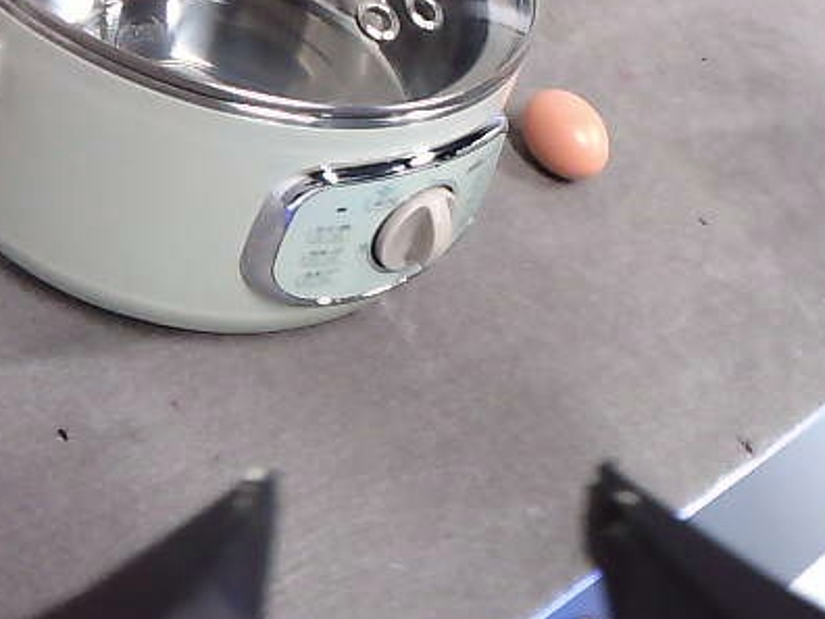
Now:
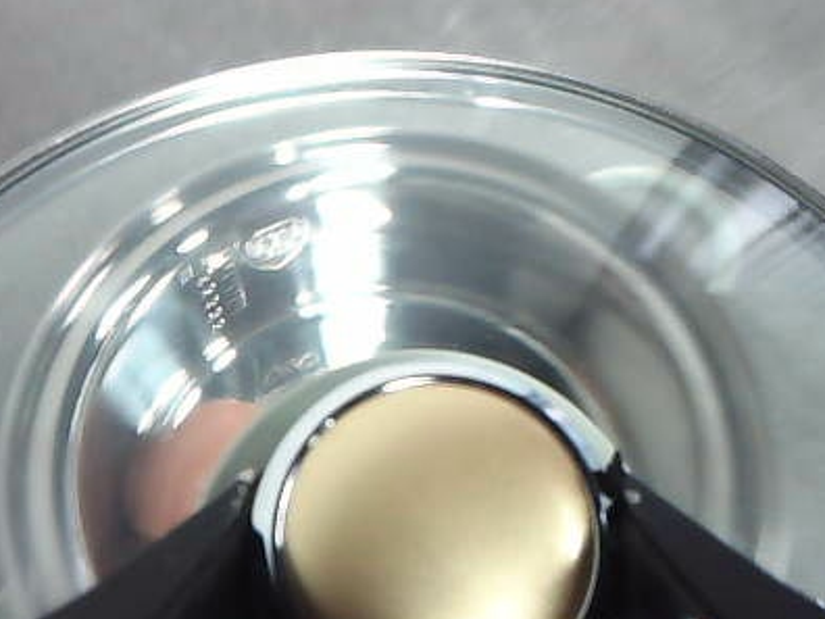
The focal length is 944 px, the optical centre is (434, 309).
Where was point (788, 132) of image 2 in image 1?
[581, 1]
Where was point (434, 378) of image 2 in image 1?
out of view
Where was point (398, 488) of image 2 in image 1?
out of view
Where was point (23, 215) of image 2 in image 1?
out of view
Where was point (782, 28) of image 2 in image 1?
out of view
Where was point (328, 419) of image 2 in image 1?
out of view
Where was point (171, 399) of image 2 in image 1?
out of view
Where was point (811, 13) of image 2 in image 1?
out of view
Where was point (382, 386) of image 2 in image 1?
out of view
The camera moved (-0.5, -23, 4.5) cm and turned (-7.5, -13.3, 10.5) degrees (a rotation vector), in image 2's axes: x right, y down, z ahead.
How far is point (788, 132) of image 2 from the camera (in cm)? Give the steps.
Same point in image 1: (581, 1)
Lens distortion: small
With the camera's turn undone = (581, 1) rotated by (7.5, 13.3, -10.5) degrees = (753, -213)
Shift in y = -213 - 132 = -345 px
Pixels from centre = -213 - 309 = -522 px
Depth = (focal length × move down - pixels from centre × move ahead) / shift = (944 × (-23) - (-522) × 4.5) / (-345) = (-21712 - (-2349)) / (-345) = -19363 / (-345) = 56.1 cm
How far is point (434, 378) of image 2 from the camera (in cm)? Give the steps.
Same point in image 1: out of view, so can't triangulate
Estimated depth ≈ 11.5 cm
